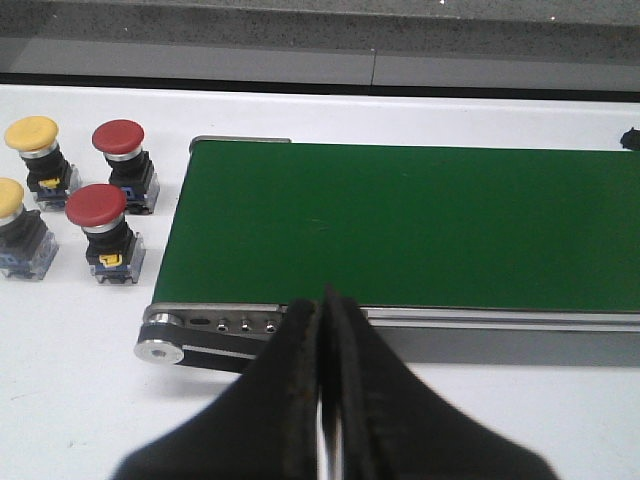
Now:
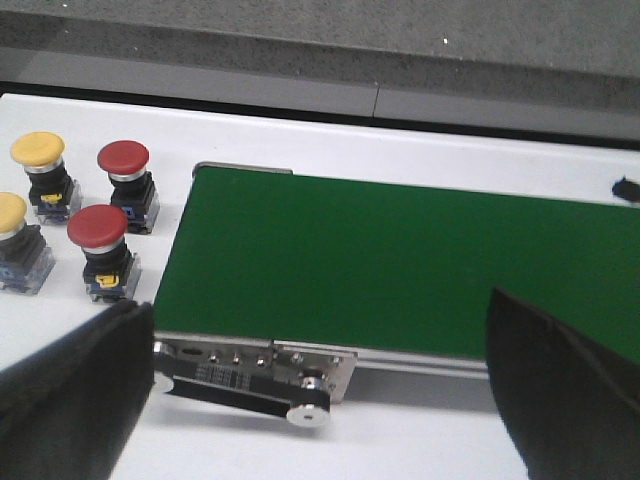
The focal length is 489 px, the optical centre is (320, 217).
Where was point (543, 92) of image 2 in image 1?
[545, 47]
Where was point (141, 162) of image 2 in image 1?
[136, 140]
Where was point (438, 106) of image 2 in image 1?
[438, 69]
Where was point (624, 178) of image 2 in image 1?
[633, 129]
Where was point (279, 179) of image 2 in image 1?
[278, 148]
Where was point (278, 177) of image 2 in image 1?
[277, 146]
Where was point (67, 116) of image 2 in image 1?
[62, 103]
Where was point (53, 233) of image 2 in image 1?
[54, 218]
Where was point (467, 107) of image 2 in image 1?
[467, 68]
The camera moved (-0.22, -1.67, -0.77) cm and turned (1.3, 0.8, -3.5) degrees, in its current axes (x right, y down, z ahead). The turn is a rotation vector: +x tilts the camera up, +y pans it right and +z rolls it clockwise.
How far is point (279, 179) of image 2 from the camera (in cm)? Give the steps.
Same point in image 1: (278, 148)
Lens distortion: small
Without the rotation = (278, 148) rotated by (-1.3, -0.8, 3.5) degrees = (275, 157)
Shift in y = 157 − 179 = -22 px
Pixels from centre = 157 − 217 = -60 px
Depth = (focal length × move down − pixels from centre × move ahead) ÷ shift = (489 × (-1.67) − (-60) × (-0.77)) ÷ (-22) = (-816.63 − 46.2) ÷ (-22) = -862.83 ÷ (-22) = 39.2 cm
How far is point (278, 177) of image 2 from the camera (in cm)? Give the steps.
Same point in image 1: (277, 146)
Lens distortion: small
Without the rotation = (277, 146) rotated by (-1.3, -0.8, 3.5) degrees = (274, 155)
Shift in y = 155 − 177 = -22 px
Pixels from centre = 155 − 217 = -62 px
Depth = (focal length × move down − pixels from centre × move ahead) ÷ shift = (489 × (-1.67) − (-62) × (-0.77)) ÷ (-22) = (-816.63 − 47.74) ÷ (-22) = -864.37 ÷ (-22) = 39.3 cm
